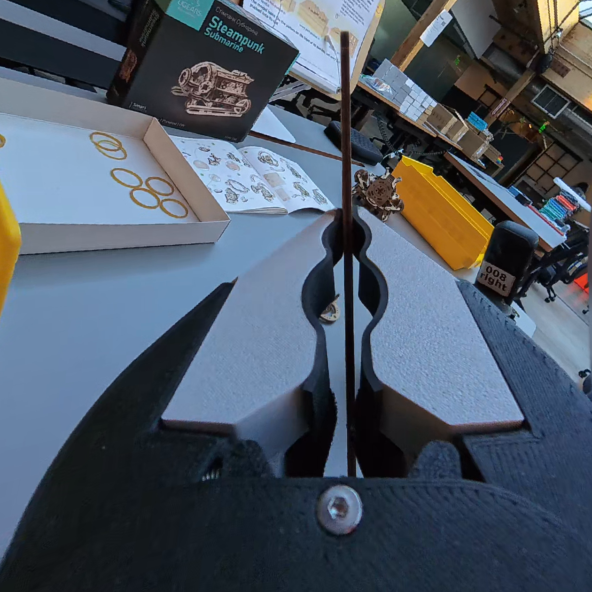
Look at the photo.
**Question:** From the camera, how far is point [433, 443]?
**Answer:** 2.4 inches

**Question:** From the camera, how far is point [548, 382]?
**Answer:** 2.6 inches

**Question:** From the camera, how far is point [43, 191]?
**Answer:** 12.8 inches

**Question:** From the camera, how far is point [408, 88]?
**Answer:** 124.6 inches

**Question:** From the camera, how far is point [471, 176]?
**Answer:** 71.3 inches

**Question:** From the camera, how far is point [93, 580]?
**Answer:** 2.1 inches

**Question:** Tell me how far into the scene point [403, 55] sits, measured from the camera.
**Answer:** 172.7 inches

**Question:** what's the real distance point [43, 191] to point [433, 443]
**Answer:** 14.1 inches

